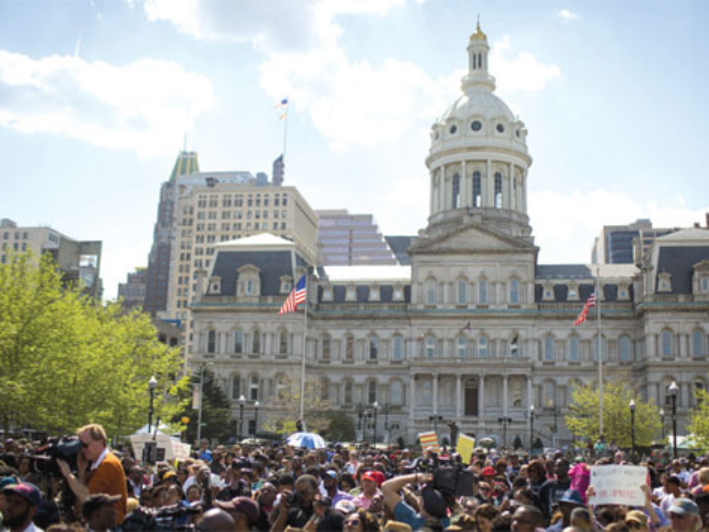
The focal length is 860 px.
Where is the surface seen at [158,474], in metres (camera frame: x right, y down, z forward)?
(-3.89, 4.13, 17.16)

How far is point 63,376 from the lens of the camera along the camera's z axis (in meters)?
39.2

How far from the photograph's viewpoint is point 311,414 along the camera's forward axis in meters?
77.7

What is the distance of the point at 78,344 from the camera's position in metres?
41.9

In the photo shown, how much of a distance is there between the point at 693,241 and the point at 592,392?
845 inches

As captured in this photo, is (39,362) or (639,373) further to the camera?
(639,373)

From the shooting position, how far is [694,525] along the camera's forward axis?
9.65 m

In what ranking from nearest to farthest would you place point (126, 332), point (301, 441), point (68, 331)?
point (301, 441)
point (68, 331)
point (126, 332)

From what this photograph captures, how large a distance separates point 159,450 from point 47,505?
646 inches

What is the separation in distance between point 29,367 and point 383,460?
19.4 metres

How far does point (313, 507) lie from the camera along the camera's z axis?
11.7m

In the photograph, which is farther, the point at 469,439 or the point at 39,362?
the point at 39,362

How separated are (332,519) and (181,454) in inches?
837

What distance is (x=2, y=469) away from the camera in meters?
13.9

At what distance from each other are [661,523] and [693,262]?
70.5 metres

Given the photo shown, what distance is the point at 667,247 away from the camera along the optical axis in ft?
258

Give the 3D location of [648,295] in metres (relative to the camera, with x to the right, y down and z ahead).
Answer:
(26.52, 2.64, 76.74)

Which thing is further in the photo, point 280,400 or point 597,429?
point 280,400

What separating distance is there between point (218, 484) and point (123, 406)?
31749 millimetres

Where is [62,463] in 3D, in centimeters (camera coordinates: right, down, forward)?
(-367, 248, 1090)

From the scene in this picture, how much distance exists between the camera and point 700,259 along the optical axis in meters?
77.8

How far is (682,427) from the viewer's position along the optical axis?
74918mm

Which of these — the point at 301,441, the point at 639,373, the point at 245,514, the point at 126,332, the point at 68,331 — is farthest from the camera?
the point at 639,373
